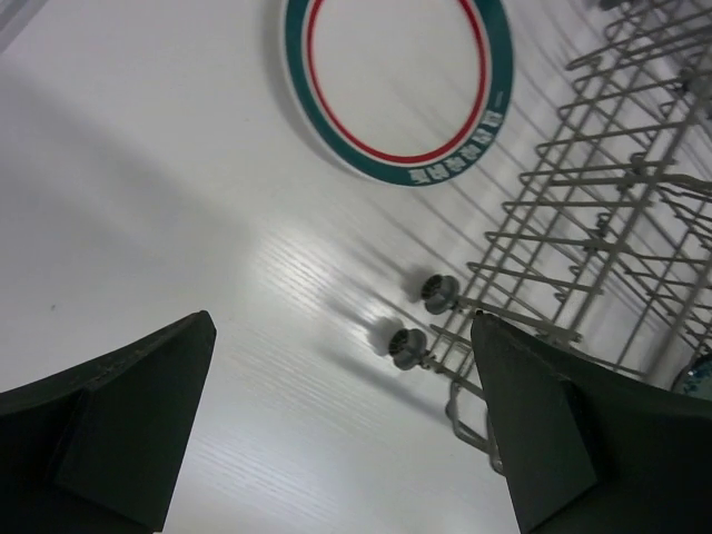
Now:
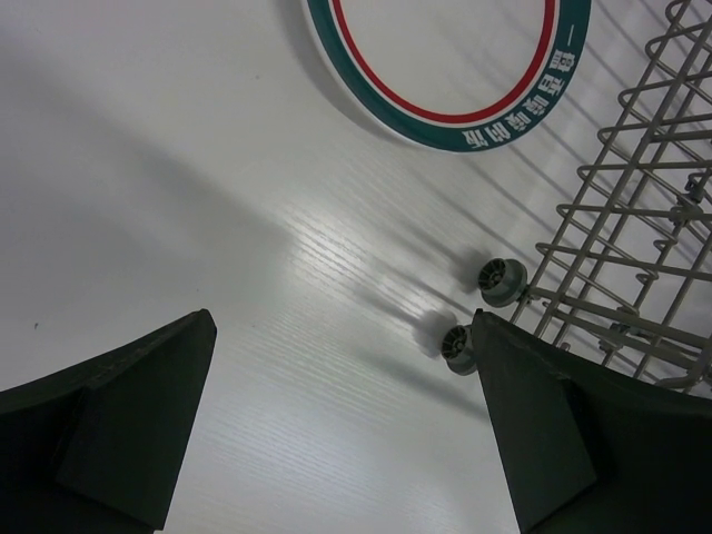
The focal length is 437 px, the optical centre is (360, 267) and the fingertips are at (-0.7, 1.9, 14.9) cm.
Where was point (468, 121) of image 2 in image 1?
[414, 162]
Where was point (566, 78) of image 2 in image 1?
[494, 132]
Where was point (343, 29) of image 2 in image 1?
[314, 80]
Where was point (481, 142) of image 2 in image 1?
[423, 179]
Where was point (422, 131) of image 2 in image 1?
[375, 168]
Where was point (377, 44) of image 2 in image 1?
[341, 95]
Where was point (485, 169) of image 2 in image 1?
[429, 201]
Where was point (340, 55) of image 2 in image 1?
[310, 102]
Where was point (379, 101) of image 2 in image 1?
[341, 142]
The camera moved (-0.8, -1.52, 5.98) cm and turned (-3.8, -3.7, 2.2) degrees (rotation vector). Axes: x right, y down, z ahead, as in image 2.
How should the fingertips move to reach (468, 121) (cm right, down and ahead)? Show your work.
Match in image 1: (414, 162)
Lens distortion: small
With the camera's turn undone = (414, 162) rotated by (3.8, 3.7, -2.2) degrees = (439, 127)
Disparity in x = 439 - 468 = -29 px
Pixels from centre = 439 - 360 = 79 px
Depth = (focal length * move right - pixels from centre * move ahead) / disparity = (437 * (-0.8) - 79 * 5.98) / (-29) = (-349.6 - 472.42) / (-29) = -822.02 / (-29) = 28.3 cm
Right of the camera = (x - centre x) * depth / focal length = (468 - 360) * 28.3 / 437 = 7.0 cm
Down from the camera = (y - centre y) * depth / focal length = (121 - 267) * 28.3 / 437 = -9.5 cm
Offset = (right, down, depth) - fingertips = (7.0, -9.5, 28.3) - (-0.7, 1.9, 14.9) = (7.7, -11.4, 13.4) cm
Would the fingertips close on that exact spot? no
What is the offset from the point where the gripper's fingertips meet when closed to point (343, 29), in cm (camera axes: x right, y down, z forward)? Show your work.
Match in image 1: (314, 80)
Lens distortion: small, but there's too little parallax to triangulate reliably
Estimated depth ~ 24.8 cm
Right of the camera = (x - centre x) * depth / focal length = (343 - 360) * 24.8 / 437 = -1.0 cm
Down from the camera = (y - centre y) * depth / focal length = (29 - 267) * 24.8 / 437 = -13.5 cm
Offset = (right, down, depth) - fingertips = (-1.0, -13.5, 24.8) - (-0.7, 1.9, 14.9) = (-0.3, -15.4, 9.9) cm
Would the fingertips close on that exact spot? no
